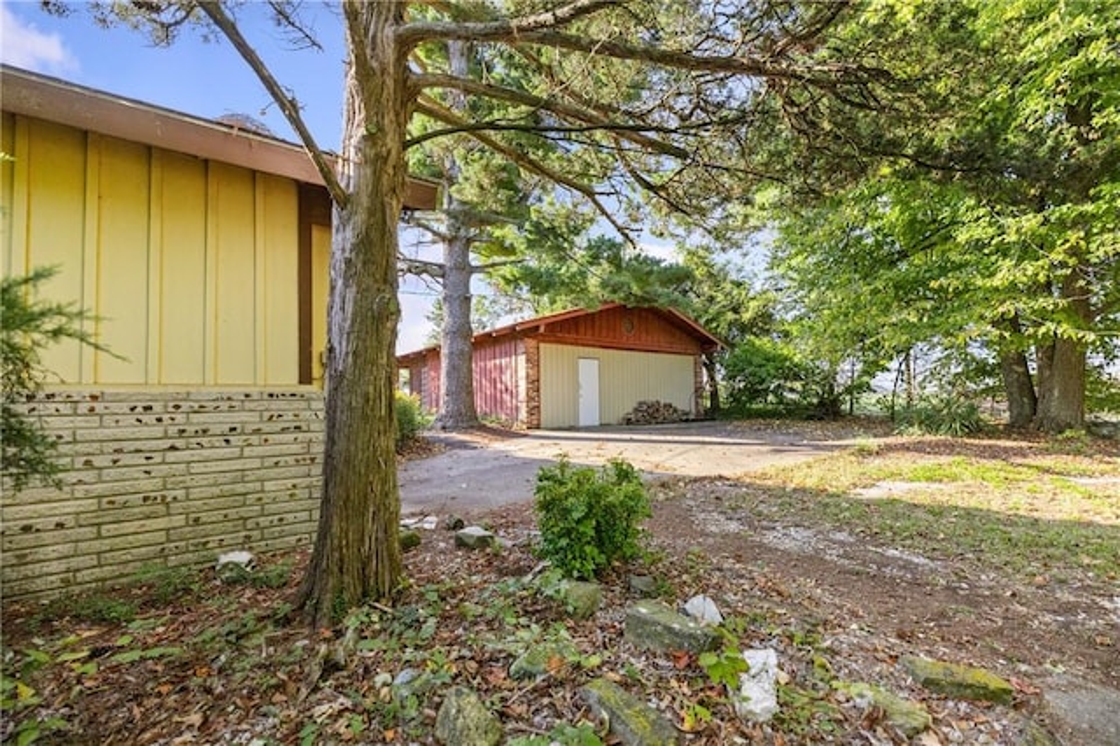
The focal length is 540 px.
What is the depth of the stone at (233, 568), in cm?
326.2
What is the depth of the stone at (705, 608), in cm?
267.4
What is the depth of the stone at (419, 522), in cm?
442.8
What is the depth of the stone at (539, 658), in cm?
219.9
